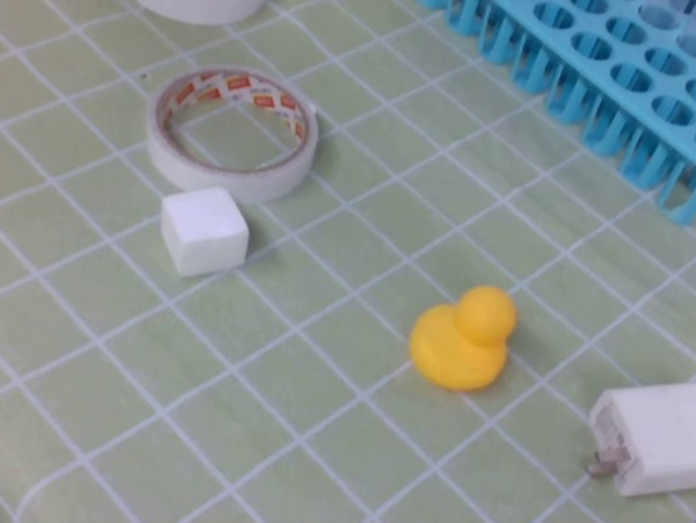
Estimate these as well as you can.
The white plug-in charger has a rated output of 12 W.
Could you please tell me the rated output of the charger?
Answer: 12 W
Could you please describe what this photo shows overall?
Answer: Several small items are spread out on a green surface with a grid of pale lines. There is a roll of tape with a white cube beside it, a small toy duck, and a white plug-in charger at the right edge. A plastic rack with round holes is in the upper right corner, and part of another white round object shows at the top.
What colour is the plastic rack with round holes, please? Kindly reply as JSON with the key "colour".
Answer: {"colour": "blue"}
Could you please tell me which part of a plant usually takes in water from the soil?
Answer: The roots
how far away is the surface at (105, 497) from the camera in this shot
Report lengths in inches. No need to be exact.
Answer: 16 inches
